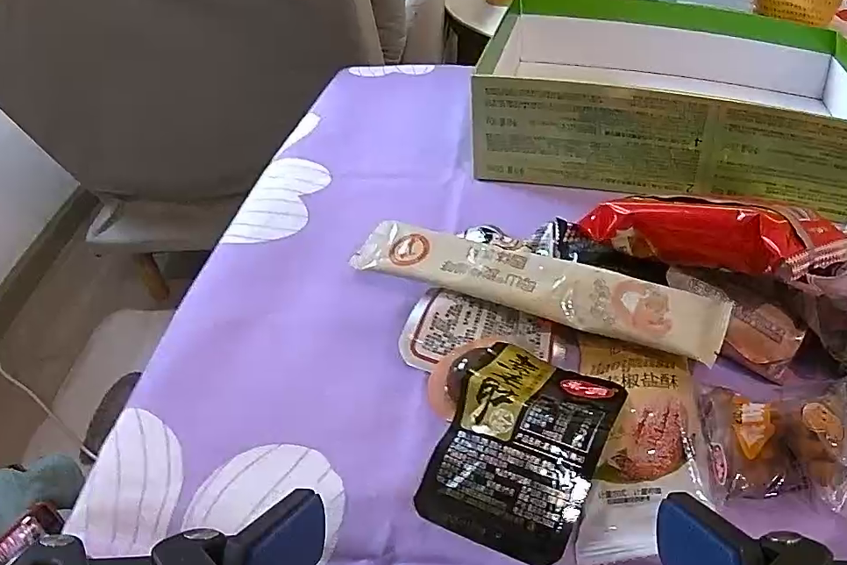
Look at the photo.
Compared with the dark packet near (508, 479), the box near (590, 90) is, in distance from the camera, farther.
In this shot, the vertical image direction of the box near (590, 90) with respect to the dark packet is up.
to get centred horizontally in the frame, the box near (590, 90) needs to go left.
